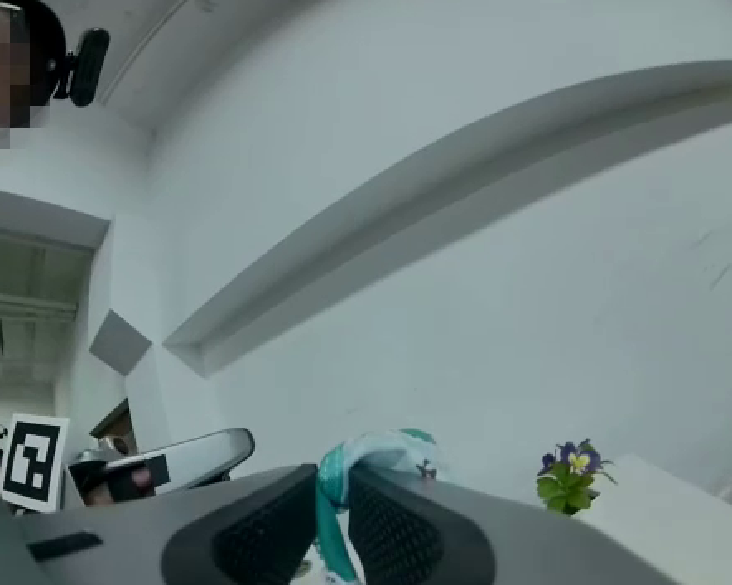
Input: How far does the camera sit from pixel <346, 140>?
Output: about 58.9 centimetres
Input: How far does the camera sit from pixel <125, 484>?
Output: about 8.2 centimetres
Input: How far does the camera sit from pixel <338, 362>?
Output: about 64.1 centimetres
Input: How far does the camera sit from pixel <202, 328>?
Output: about 78.9 centimetres
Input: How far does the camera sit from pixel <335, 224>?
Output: about 62.8 centimetres
